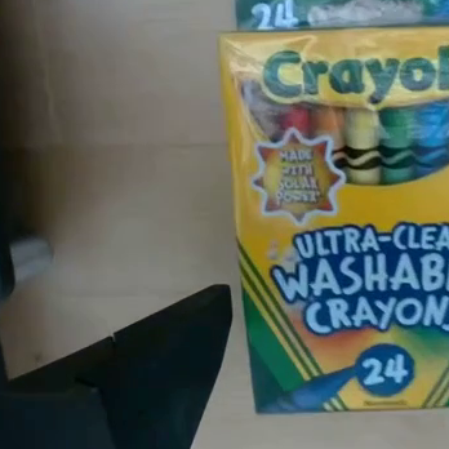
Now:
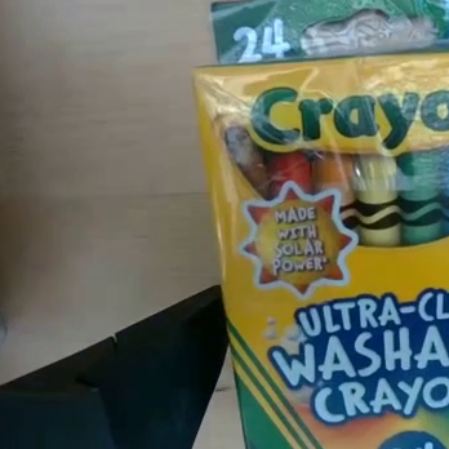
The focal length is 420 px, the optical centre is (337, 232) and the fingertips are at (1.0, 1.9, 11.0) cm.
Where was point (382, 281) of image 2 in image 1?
[365, 213]
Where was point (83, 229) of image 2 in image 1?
[121, 170]
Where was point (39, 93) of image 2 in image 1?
[90, 55]
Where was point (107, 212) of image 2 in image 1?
[143, 157]
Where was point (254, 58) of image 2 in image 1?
[268, 29]
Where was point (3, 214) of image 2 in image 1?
[56, 156]
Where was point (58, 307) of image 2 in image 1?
[97, 237]
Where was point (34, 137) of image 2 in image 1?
[84, 93]
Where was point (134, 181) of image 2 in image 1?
[165, 131]
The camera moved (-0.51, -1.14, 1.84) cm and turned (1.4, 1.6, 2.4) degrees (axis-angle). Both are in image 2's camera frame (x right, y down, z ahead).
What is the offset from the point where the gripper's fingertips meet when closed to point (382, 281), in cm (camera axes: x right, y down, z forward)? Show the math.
Same point in image 1: (365, 213)
Lens distortion: small
Corrected for the turn = (365, 213) rotated by (-1.4, -1.6, -2.4) degrees = (353, 222)
Parallax in y = 222 - 281 = -59 px
Pixels from centre = 222 - 232 = -10 px
Depth = (focal length * move down - pixels from centre * move ahead) / parallax = (420 * (-1.14) - (-10) * 1.84) / (-59) = (-478.8 - (-18.4)) / (-59) = -460.4 / (-59) = 7.8 cm
Right of the camera = (x - centre x) * depth / focal length = (382 - 337) * 7.8 / 420 = 0.8 cm
Down from the camera = (y - centre y) * depth / focal length = (281 - 232) * 7.8 / 420 = 0.9 cm
From the fingertips = (right, down, depth) - fingertips = (0.8, 0.9, 7.8) - (1.0, 1.9, 11.0) = (-0.2, -1.0, -3.2) cm
Between the fingers? no
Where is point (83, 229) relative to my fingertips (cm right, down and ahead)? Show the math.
Same point in image 1: (121, 170)
Lens distortion: small
Corrected for the turn = (121, 170) rotated by (-1.4, -1.6, -2.4) degrees = (104, 189)
Parallax in y = 189 - 229 = -40 px
Pixels from centre = 189 - 232 = -43 px
Depth = (focal length * move down - pixels from centre * move ahead) / parallax = (420 * (-1.14) - (-43) * 1.84) / (-40) = (-478.8 - (-79.12)) / (-40) = -399.68 / (-40) = 10.0 cm
Right of the camera = (x - centre x) * depth / focal length = (83 - 337) * 10.0 / 420 = -6.0 cm
Down from the camera = (y - centre y) * depth / focal length = (229 - 232) * 10.0 / 420 = -0.1 cm
From the fingertips = (right, down, depth) - fingertips = (-6.0, -0.1, 10.0) - (1.0, 1.9, 11.0) = (-7.0, -2.0, -1.0) cm
Between the fingers? no
